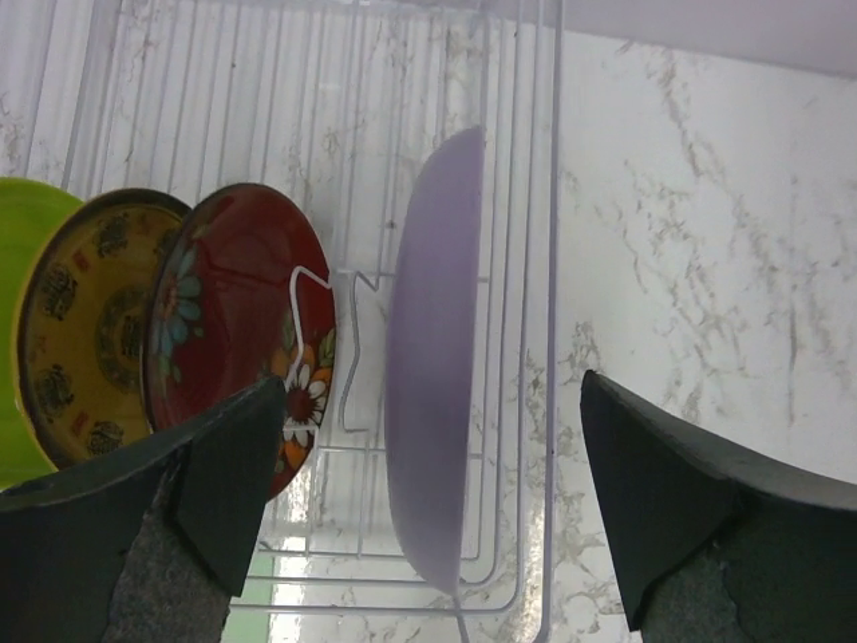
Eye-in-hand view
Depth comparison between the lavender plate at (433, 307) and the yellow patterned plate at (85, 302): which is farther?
the yellow patterned plate
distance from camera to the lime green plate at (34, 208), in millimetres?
237 millimetres
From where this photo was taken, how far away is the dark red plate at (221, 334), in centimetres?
24.4 centimetres
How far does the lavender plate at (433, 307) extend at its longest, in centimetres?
15.0 centimetres
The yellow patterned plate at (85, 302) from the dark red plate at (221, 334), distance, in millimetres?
61 millimetres
